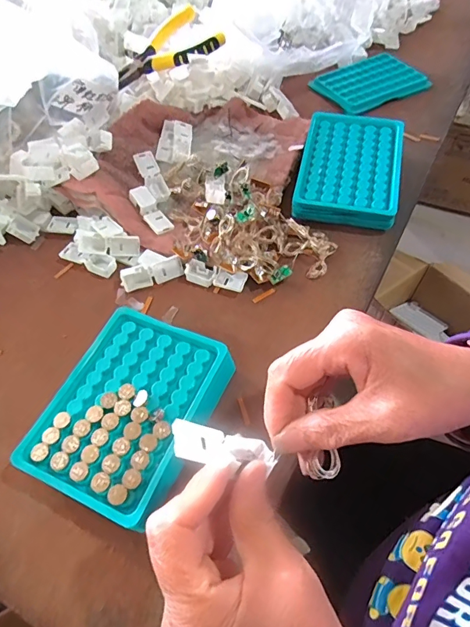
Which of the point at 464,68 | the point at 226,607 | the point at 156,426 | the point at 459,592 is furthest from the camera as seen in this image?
the point at 464,68

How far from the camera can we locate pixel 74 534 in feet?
0.913

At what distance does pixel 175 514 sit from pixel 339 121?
1.383 ft

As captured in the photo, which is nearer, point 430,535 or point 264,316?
point 430,535

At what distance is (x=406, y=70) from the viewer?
54.8 cm

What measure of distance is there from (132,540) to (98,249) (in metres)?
0.251

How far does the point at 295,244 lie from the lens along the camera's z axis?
0.405 m

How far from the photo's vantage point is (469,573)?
219mm

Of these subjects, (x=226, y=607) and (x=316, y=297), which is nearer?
(x=226, y=607)

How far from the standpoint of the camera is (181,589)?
0.538 feet

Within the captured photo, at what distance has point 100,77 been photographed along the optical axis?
0.390 m

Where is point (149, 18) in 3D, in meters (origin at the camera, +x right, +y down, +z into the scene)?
(-0.128, -0.441, 0.635)

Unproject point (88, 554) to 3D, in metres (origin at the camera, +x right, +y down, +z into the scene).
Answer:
(-0.094, 0.154, 0.271)

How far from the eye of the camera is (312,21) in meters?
0.604

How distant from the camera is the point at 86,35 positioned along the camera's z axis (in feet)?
1.417

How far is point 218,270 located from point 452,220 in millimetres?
1262

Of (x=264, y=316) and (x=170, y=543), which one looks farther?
(x=264, y=316)

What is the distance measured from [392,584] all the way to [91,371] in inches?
9.93

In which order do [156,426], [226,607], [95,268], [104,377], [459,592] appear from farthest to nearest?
[95,268] → [104,377] → [156,426] → [459,592] → [226,607]

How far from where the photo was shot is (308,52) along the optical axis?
0.521 meters

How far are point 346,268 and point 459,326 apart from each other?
88.7 centimetres

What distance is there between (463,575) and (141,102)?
0.488 metres

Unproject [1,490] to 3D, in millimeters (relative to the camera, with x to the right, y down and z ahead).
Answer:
(-162, 123, 295)
